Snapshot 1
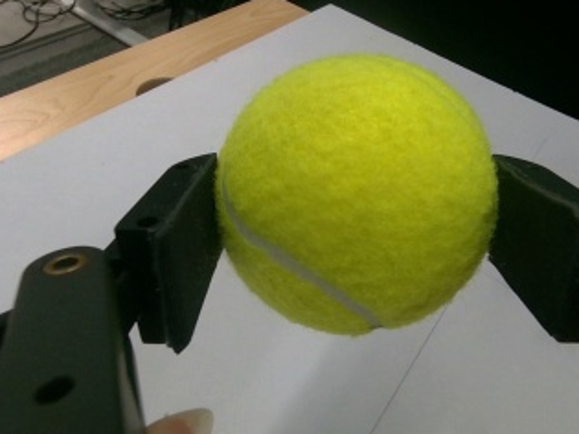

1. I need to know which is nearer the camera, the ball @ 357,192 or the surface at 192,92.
The ball @ 357,192
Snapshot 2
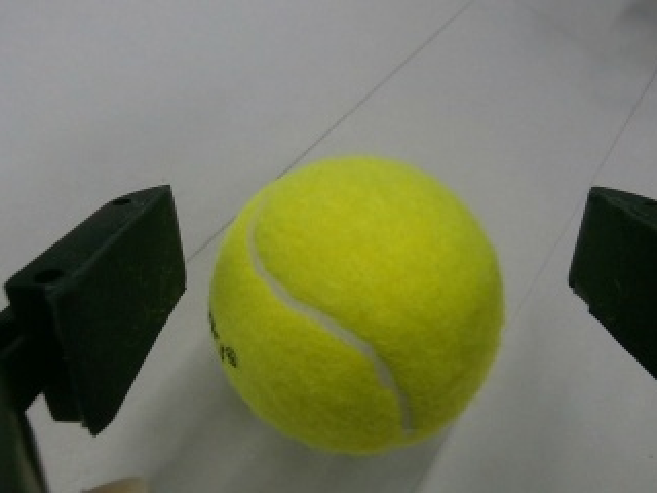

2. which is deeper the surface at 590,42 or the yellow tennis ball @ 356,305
The surface at 590,42
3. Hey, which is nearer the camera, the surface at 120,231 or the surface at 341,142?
The surface at 120,231
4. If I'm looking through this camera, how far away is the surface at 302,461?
~12 cm
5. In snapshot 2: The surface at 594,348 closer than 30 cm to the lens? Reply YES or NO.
YES
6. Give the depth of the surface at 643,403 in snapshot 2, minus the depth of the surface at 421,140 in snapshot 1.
7 cm
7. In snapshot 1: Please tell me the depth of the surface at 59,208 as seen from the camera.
~28 cm
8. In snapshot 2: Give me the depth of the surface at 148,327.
~8 cm
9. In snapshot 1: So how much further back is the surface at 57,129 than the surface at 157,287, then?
~28 cm
